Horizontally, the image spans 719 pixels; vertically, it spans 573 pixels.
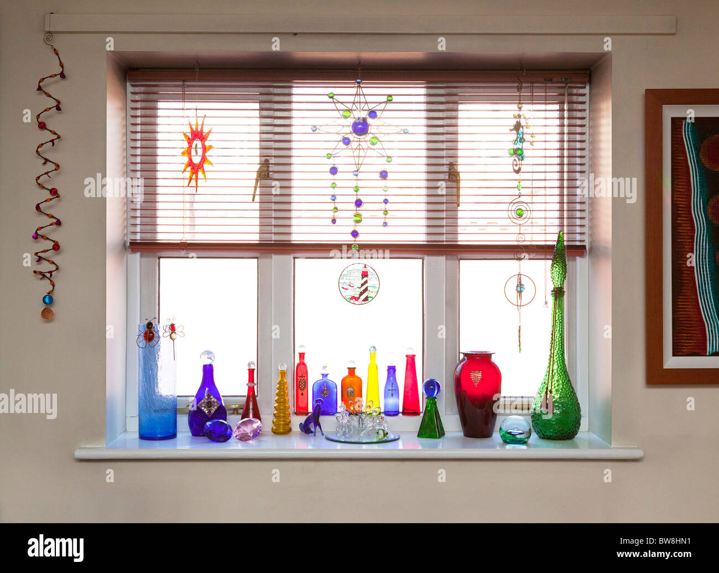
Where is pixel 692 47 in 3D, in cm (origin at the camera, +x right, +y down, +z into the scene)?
(101, -72, 186)

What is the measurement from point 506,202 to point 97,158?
130 centimetres

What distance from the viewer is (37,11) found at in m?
1.85

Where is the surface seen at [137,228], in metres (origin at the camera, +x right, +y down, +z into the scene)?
(-0.73, -0.19, 2.03)

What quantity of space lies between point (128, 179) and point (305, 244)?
0.62 metres

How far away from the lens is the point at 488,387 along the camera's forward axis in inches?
74.5

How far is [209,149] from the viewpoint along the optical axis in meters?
2.04

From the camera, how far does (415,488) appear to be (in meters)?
1.81

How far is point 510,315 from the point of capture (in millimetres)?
2096

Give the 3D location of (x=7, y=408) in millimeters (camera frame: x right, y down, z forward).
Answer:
(-1047, 364, 1824)

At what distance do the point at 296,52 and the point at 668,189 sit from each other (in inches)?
47.5

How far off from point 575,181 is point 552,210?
12 centimetres

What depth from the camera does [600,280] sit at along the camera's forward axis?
194 cm

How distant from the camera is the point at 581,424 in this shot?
6.66 ft

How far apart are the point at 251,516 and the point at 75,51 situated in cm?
149

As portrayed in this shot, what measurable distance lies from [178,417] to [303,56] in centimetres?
125

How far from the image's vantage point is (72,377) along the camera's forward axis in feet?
6.03

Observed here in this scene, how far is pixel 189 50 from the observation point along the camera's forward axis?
6.14 feet
